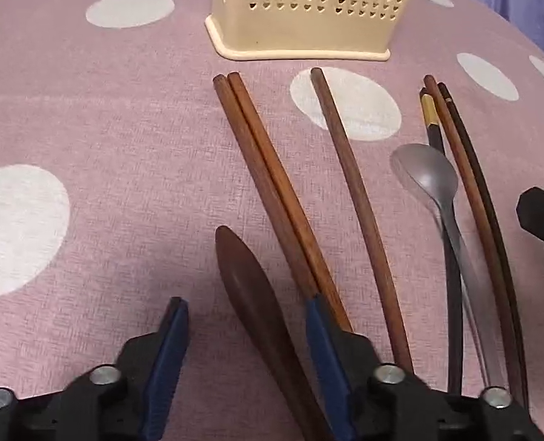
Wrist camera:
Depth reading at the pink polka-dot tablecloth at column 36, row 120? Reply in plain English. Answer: The pink polka-dot tablecloth at column 36, row 120 appears at a camera distance of 16.4 cm.
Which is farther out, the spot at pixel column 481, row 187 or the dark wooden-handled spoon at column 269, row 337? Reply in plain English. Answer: Of the spot at pixel column 481, row 187 and the dark wooden-handled spoon at column 269, row 337, the one sitting further away is the spot at pixel column 481, row 187.
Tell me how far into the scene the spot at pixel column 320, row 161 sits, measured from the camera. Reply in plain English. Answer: The distance between the lens and the spot at pixel column 320, row 161 is 18.0 cm.
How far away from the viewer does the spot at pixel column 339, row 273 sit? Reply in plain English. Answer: Relative to the camera, the spot at pixel column 339, row 273 sits at a depth of 14.8 cm.
